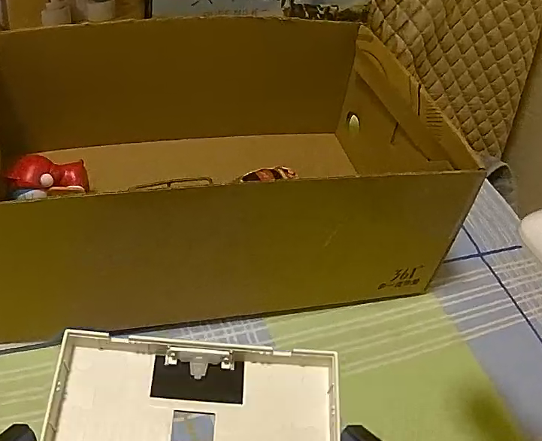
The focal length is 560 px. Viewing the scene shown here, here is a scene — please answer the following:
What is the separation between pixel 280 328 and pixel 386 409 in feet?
0.313

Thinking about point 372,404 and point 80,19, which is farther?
point 80,19

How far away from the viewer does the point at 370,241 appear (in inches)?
14.54

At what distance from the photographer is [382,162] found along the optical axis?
0.486 m

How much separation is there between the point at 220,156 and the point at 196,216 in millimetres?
224

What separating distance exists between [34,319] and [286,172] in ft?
0.833

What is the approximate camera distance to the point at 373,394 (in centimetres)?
37.0

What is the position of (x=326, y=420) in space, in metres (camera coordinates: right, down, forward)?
(0.017, 0.058, 0.158)

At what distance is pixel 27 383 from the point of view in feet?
1.080

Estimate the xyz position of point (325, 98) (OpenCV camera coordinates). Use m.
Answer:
(0.055, -0.120, 0.542)

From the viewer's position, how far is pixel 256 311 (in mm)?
395

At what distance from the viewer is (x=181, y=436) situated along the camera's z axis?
150 mm

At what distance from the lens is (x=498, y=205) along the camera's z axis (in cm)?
55.1

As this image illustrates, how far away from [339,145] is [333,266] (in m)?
0.218

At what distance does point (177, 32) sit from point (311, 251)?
0.223m

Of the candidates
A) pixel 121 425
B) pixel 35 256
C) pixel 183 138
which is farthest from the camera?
pixel 183 138

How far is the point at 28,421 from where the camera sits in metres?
0.310

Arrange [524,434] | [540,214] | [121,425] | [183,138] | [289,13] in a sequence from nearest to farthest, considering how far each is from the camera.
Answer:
[121,425] < [540,214] < [524,434] < [183,138] < [289,13]

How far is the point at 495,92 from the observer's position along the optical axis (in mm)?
935

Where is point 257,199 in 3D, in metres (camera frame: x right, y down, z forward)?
(-0.007, -0.012, 0.311)

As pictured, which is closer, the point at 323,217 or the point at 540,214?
the point at 540,214

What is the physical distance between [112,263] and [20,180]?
146 millimetres

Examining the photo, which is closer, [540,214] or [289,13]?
[540,214]
